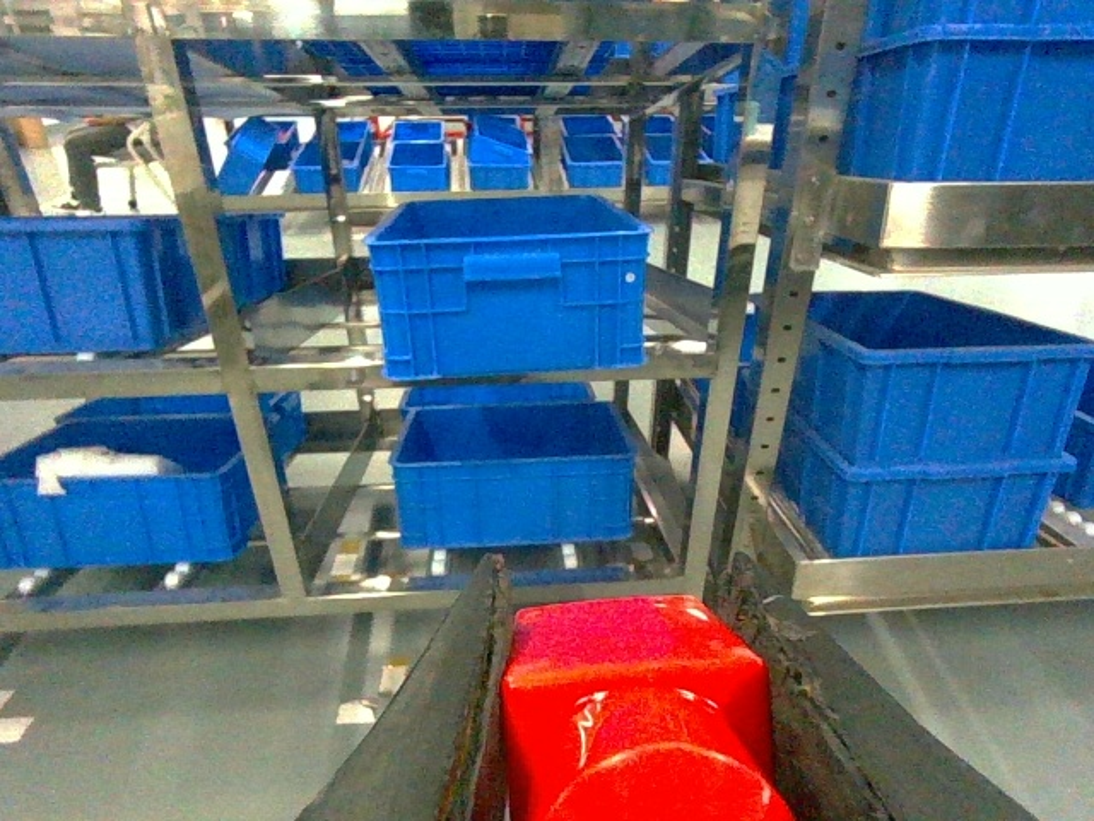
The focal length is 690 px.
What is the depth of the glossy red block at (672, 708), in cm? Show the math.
Real size ≈ 3.1 cm
Edge pixels: (501, 708), (770, 708)
Size in the image = 770 - 501 = 269 px
Depth = focal length · real size / size in the image = 690 · 3.1 / 269 = 8.0 cm
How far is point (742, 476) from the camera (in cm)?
109.1
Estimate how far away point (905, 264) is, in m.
0.788
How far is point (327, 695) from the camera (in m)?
1.272
